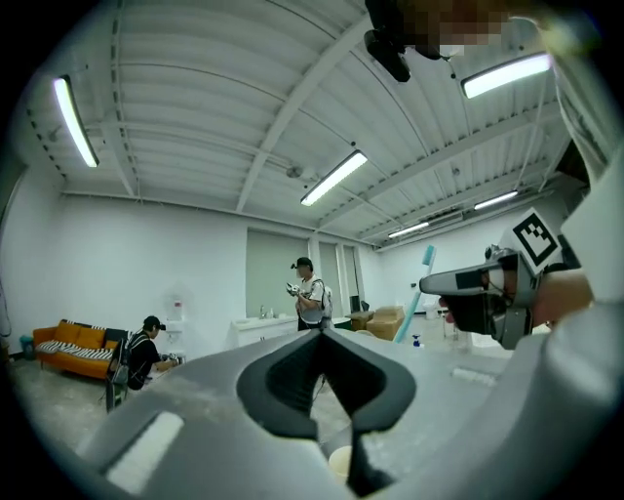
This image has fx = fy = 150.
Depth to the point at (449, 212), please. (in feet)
10.3
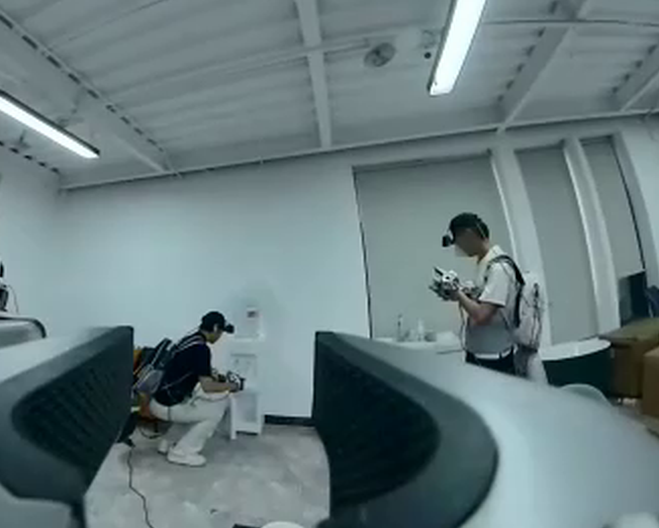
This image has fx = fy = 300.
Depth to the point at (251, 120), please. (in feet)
8.8
